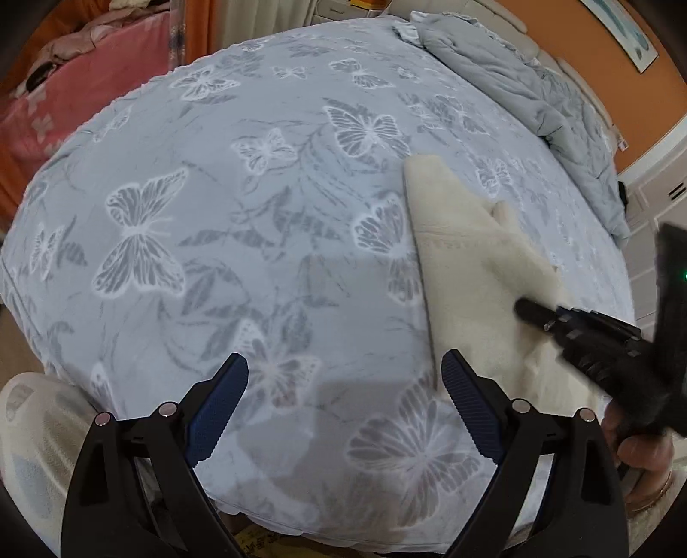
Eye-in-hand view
**Question:** Could you check if the spot at <407, 418> is closer to the camera than 100 millimeters? True or false?
**Answer:** false

**Question:** Tell me whether the spot at <545, 170> is closer to the camera than the spot at <461, 169>. True or false?
**Answer:** false

**Question:** what depth is the spot at <317, 125> at
[mm]
**Answer:** 283 millimeters or so.

**Question:** Find the distance between the spot at <393, 113> and the camera. [mm]
**Answer:** The camera is 354 millimeters from the spot at <393, 113>.

**Question:** Which is the far one, the spot at <270, 255> or the spot at <443, 143>?
**Answer:** The spot at <443, 143> lies farther out.

